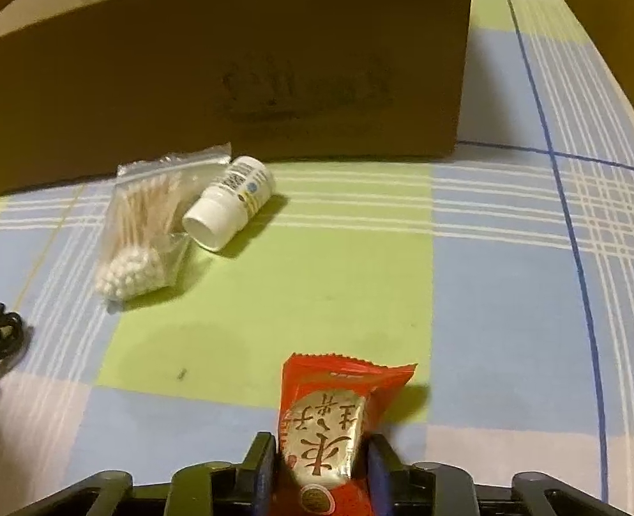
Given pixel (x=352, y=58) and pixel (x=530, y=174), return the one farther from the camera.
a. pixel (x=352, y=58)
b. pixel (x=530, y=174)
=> b
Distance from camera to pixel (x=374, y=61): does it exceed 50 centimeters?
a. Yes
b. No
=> b
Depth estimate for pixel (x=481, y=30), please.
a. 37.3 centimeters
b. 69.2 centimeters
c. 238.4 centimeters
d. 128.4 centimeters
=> a
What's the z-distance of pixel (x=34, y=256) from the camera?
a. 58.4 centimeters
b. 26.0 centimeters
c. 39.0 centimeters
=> b
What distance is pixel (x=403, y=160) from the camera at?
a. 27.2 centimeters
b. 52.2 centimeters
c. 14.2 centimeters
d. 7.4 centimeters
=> a
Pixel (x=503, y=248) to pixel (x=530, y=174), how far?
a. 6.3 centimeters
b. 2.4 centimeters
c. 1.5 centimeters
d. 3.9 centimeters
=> a
